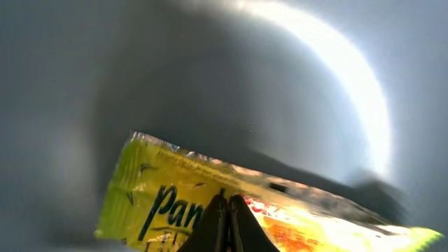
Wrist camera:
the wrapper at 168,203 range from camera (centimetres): 10.0
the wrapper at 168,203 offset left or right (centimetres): left 2.4
